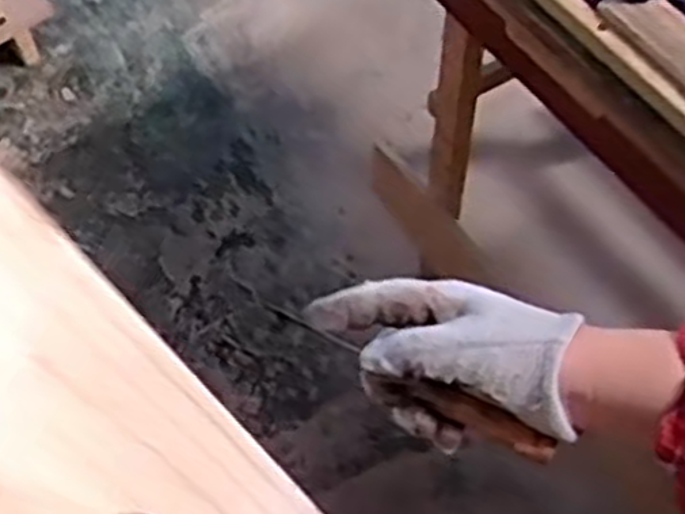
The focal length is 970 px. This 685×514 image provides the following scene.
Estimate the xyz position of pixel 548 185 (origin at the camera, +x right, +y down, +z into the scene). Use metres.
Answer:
(0.359, -0.127, 1.718)

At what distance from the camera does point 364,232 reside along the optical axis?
5.541 feet

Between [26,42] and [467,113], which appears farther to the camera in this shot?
[26,42]

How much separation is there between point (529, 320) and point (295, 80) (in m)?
1.446

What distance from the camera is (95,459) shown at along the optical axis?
0.943ft

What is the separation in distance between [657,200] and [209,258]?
909 mm

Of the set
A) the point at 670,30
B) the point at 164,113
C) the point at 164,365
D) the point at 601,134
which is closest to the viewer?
the point at 164,365

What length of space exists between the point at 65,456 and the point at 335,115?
62.74 inches

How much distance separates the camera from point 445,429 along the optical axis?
521 mm

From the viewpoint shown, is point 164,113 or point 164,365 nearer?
point 164,365

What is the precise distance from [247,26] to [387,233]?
66.4 cm

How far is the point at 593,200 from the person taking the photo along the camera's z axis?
172.4cm

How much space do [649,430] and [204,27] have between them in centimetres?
162.5

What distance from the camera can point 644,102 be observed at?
87.0 centimetres

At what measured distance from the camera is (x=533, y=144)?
173.7 cm

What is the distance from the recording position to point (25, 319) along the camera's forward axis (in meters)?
0.263

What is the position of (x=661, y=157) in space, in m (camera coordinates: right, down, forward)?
(0.290, -0.091, 0.900)

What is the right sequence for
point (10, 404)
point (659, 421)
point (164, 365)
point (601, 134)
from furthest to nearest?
point (601, 134)
point (659, 421)
point (164, 365)
point (10, 404)

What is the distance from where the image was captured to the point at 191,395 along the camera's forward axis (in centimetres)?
35.8

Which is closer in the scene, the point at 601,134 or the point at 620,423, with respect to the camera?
the point at 620,423

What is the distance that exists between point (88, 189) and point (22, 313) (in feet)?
5.211

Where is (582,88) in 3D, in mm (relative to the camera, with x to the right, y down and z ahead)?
(228, -161, 933)

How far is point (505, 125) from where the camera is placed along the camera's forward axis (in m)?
1.729
